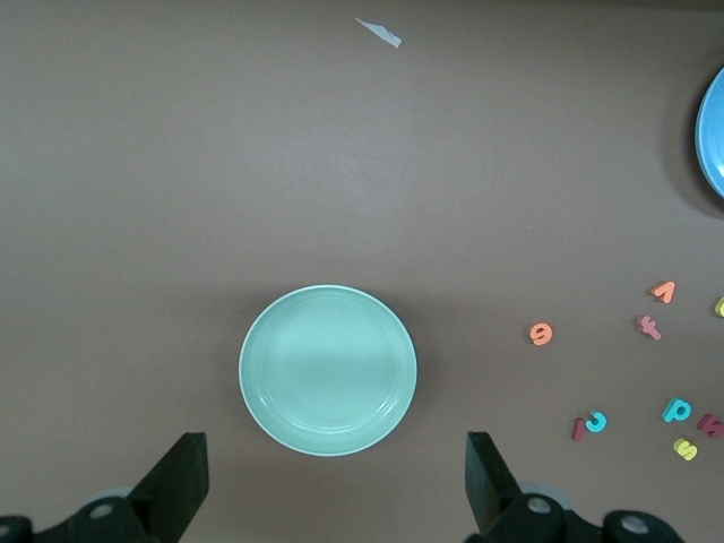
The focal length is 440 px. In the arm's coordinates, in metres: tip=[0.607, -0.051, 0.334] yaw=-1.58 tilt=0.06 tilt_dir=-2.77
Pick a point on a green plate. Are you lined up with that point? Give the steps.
Green plate: pixel (329, 369)
Where the gripper would land: (349, 290)
Error right in the picture ≈ -0.026 m
Error up in the picture ≈ -0.095 m
Picture right, in the arm's axes = (cos(yaw), sin(yaw)) = (cos(-1.58), sin(-1.58)) = (-0.009, -1.000)
Picture up, in the arm's axes = (-sin(yaw), cos(yaw)) = (1.000, -0.009)
Move = error right × picture right + error up × picture up = -0.026 × (-0.009, -1.000) + (-0.095) × (1.000, -0.009) = (-0.095, 0.027) m
Target = tip + move = (0.607, -0.051) + (-0.095, 0.027) = (0.512, -0.024) m
Length of the move = √((-0.095)² + 0.027²) = 0.099 m
Lined up (within 0.02 m)? 0.099 ≥ 0.02, so no
